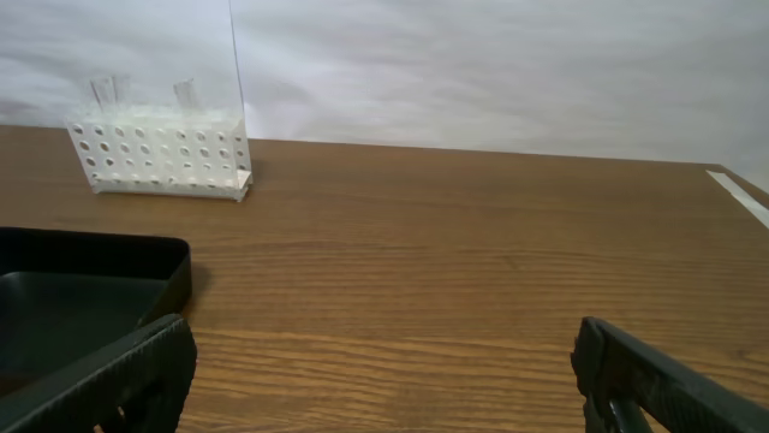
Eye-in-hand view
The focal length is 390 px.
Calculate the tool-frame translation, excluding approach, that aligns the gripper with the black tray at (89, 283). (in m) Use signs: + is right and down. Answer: -0.257, 0.134
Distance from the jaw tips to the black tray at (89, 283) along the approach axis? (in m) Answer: 0.193
